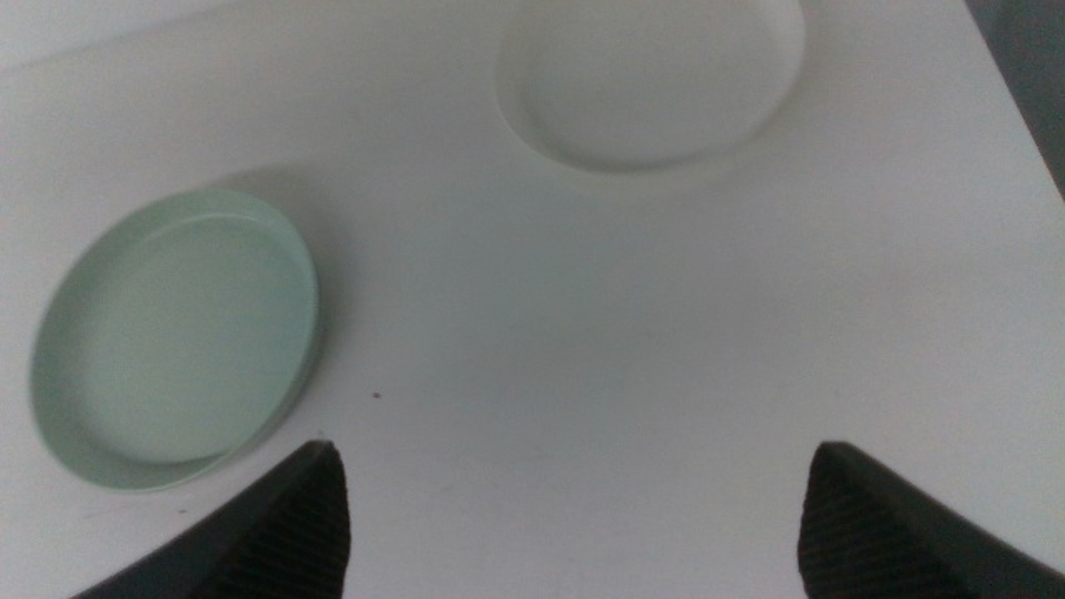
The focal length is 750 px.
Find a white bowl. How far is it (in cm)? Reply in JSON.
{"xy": [654, 75], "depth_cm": 46.3}
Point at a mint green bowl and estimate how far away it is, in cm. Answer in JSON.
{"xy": [175, 338], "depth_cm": 46.8}
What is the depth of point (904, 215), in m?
0.40
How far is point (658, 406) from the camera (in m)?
0.39
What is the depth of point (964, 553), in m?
0.08
